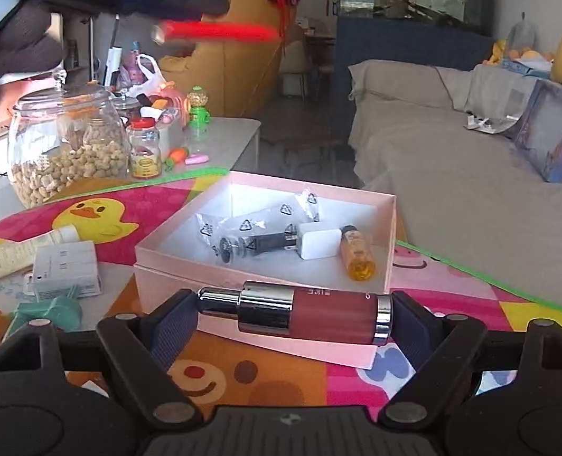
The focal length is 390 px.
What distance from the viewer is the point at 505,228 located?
65.9 centimetres

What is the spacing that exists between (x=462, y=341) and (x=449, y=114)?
1836 millimetres

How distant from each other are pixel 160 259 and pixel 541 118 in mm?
1316

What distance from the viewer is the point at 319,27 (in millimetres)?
4104

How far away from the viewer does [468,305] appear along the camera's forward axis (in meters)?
0.363

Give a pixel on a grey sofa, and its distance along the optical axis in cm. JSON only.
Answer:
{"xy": [523, 191], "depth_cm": 83.4}

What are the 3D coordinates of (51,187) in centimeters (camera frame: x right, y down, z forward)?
(-43.5, -7.1, 65.4)

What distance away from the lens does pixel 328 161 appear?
2039 millimetres

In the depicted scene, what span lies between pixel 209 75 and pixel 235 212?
1.756m

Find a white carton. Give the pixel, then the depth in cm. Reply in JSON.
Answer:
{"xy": [66, 267], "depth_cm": 34.0}

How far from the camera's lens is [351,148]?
1.998m

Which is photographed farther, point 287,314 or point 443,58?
point 443,58

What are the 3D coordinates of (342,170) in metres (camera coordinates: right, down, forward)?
(0.325, -0.305, 2.055)

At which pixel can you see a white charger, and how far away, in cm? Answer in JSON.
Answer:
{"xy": [318, 244], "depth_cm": 41.7}

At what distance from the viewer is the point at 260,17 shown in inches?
72.33

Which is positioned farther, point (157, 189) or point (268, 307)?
point (157, 189)

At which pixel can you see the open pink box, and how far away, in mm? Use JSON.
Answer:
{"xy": [180, 278], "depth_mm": 296}

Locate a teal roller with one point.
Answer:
[50, 312]

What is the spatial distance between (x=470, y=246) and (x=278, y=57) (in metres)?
1.893

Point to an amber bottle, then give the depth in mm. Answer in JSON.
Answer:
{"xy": [357, 257], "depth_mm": 382}

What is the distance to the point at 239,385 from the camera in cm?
26.9

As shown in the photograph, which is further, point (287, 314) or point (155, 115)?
point (155, 115)

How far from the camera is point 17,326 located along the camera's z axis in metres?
0.276
